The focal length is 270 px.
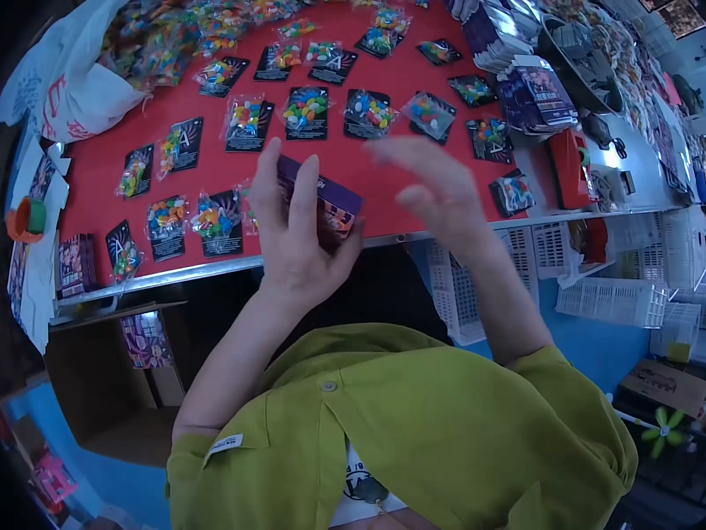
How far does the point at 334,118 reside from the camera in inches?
13.78

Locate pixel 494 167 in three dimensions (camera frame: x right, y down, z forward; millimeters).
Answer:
(227, -160, 378)

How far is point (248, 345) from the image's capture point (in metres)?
0.245

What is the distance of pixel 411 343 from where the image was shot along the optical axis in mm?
342

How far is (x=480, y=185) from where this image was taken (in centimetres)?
37.8

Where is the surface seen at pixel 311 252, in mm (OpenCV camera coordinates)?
(-33, -10, 211)

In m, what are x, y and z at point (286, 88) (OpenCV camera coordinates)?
(-0.107, -0.267, 0.342)

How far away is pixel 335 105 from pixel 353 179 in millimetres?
121

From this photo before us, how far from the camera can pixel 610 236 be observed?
0.774 meters

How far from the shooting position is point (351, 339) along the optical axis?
34.1cm

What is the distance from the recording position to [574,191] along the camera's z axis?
364mm

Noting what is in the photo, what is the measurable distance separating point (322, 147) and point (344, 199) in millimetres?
190

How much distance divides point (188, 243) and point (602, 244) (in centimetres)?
137.0

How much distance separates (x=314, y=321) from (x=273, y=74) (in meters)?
0.387

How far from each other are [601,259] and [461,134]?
100.4 centimetres

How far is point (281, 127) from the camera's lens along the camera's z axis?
340 mm

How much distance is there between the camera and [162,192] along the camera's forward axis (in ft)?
1.050
